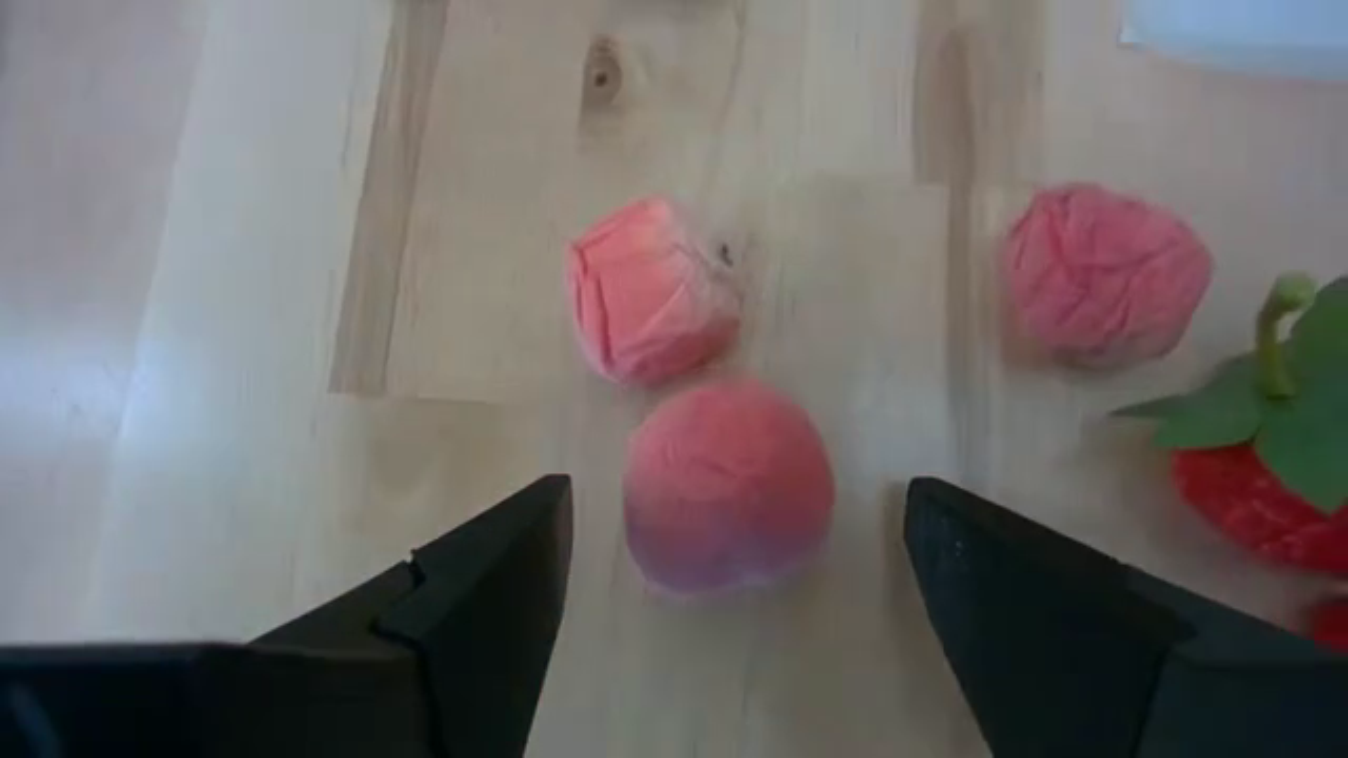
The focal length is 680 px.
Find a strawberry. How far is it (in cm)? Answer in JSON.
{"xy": [1264, 464], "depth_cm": 9.0}
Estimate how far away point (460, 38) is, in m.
0.143
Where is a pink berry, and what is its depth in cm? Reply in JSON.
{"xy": [727, 474], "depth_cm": 9.5}
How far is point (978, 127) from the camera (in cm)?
12.7
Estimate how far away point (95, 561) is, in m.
0.133
